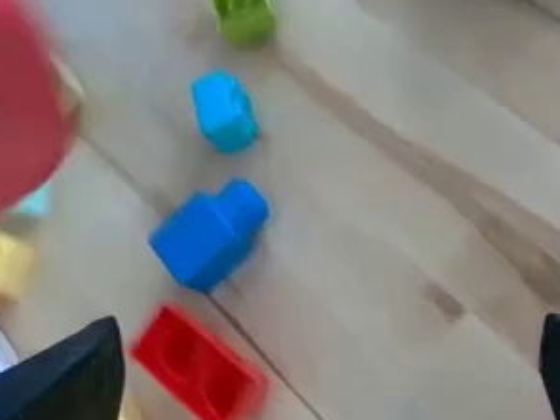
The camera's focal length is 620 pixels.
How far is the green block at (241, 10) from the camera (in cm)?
35.1
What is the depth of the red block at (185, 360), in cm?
30.3
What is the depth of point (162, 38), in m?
0.387
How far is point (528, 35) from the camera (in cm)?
31.4
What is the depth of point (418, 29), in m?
0.334
